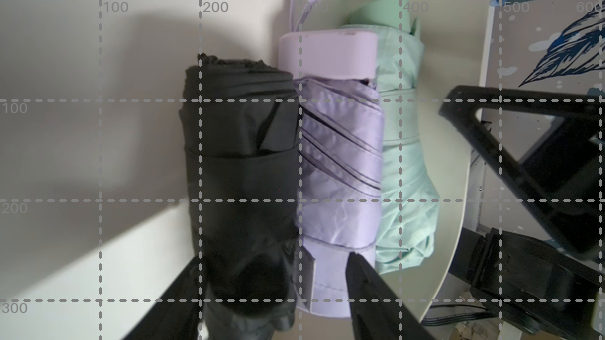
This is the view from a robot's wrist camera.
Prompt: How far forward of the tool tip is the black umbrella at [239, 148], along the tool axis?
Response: That'd be 5 millimetres.

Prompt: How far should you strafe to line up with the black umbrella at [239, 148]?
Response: Estimate: 14 millimetres to the left.

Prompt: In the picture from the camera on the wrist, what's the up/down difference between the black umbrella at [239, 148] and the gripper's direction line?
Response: 49 millimetres up in the tool frame.

